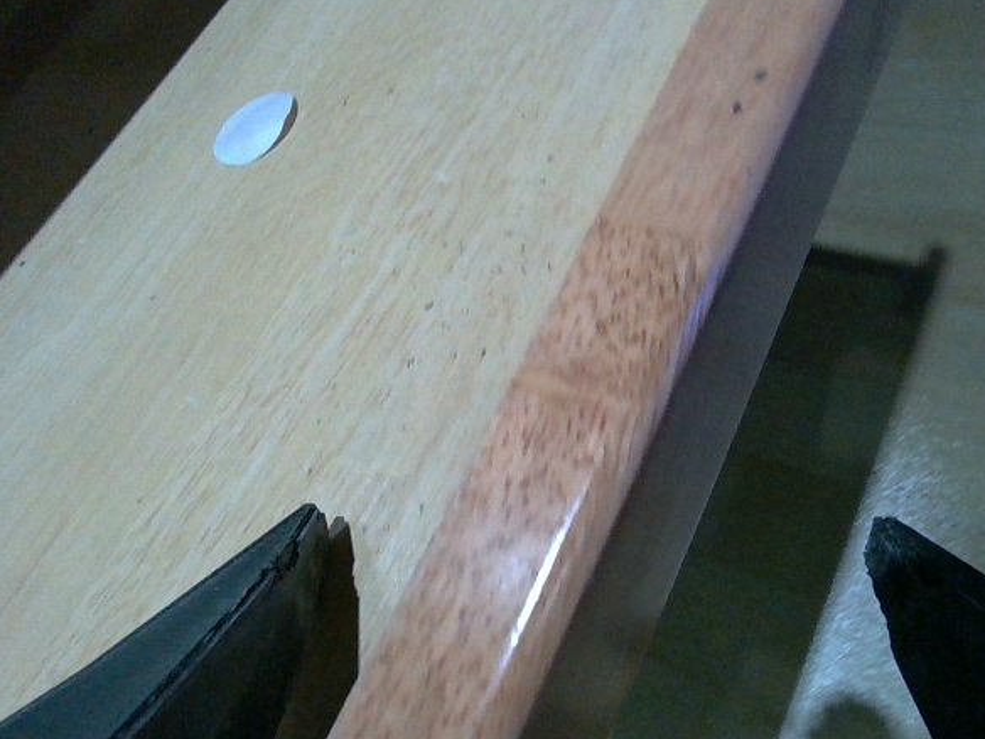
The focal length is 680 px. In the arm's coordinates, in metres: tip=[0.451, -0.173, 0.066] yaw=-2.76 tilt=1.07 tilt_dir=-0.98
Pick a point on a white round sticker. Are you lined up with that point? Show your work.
White round sticker: pixel (255, 129)
Going straight down, the gripper lands at: (598, 541)
Gap right in the image ≈ -0.078 m
Gap up in the image ≈ 0.104 m
Image right, in the arm's axes = (cos(yaw), sin(yaw)) = (cos(-2.76), sin(-2.76)) = (-0.928, -0.372)
Image up, in the arm's axes = (-sin(yaw), cos(yaw)) = (0.372, -0.928)
Move = gap right × image right + gap up × image up = -0.078 × (-0.928, -0.372) + 0.104 × (0.372, -0.928) = (0.111, -0.067) m
Target = tip + move = (0.451, -0.173) + (0.111, -0.067) = (0.562, -0.240) m
Length of the move = √(0.111² + (-0.067)²) = 0.130 m
Lined up (within 0.02 m)? 0.130 ≥ 0.02, so no
